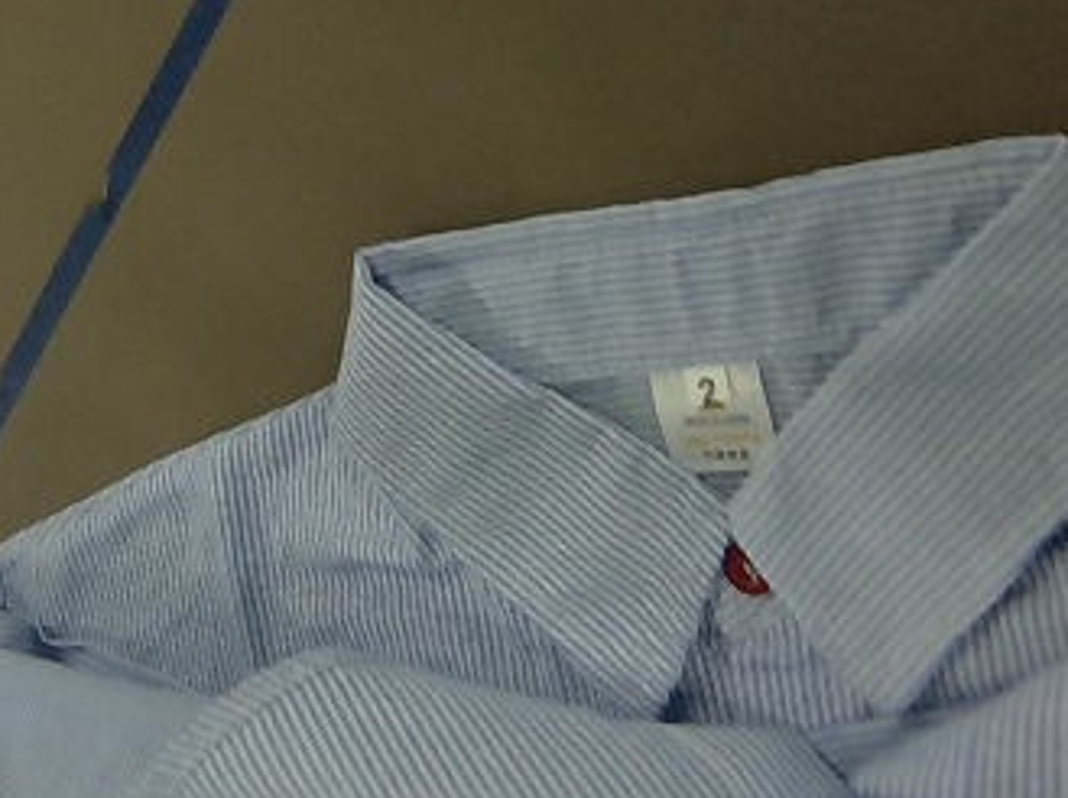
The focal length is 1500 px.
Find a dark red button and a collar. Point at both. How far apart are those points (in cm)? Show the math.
Dark red button: at (738, 569), depth ≈ 33.0 cm
Collar: at (1007, 332), depth ≈ 29.2 cm
Offset across the image ≈ 7.0 cm
Depth offset = 33.0 - 29.2 = 3.8 cm
Straight-line distance = √(offset across the image² + depth offset²) = √(7.0² + 3.8²) = 8.0 cm
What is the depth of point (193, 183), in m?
0.400
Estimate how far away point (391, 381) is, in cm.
36.4
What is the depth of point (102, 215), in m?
0.417
